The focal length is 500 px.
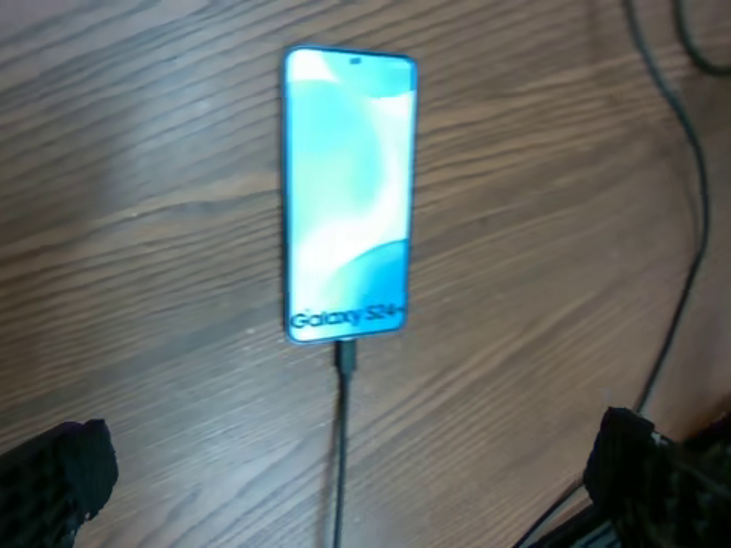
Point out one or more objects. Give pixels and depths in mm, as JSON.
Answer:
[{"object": "phone", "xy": [351, 192], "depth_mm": 272}]

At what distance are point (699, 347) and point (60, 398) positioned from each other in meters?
0.517

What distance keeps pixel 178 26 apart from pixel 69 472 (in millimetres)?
209

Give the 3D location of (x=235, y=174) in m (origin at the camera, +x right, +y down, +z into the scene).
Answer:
(-0.067, -0.051, 0.250)

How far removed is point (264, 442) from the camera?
0.293 metres

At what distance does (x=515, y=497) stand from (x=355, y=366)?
20.8 cm

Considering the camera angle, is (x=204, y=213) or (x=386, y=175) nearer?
(x=204, y=213)

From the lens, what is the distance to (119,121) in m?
0.221

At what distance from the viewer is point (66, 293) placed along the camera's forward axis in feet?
0.743

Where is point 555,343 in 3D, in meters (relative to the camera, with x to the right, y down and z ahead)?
(0.143, 0.053, 0.386)

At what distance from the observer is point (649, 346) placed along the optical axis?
438 millimetres

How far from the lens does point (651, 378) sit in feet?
1.472

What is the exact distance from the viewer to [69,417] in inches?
9.43

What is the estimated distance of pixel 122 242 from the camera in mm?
233

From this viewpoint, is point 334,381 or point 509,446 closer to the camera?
point 334,381

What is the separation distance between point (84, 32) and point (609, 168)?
1.116ft

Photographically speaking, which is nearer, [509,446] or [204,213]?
[204,213]

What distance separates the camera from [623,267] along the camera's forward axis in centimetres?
40.0
